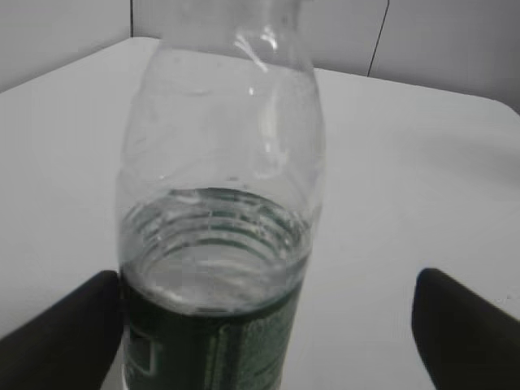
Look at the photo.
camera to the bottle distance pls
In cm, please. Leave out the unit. 32.4
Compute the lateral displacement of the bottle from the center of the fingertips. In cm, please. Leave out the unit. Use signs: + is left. +3.5
